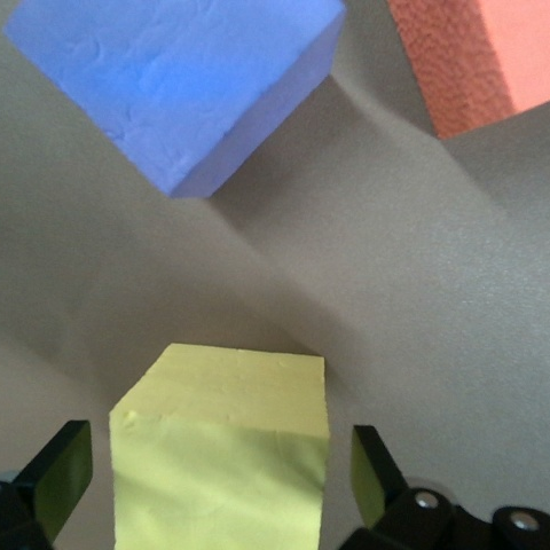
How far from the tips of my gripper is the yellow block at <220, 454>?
~0.040 meters
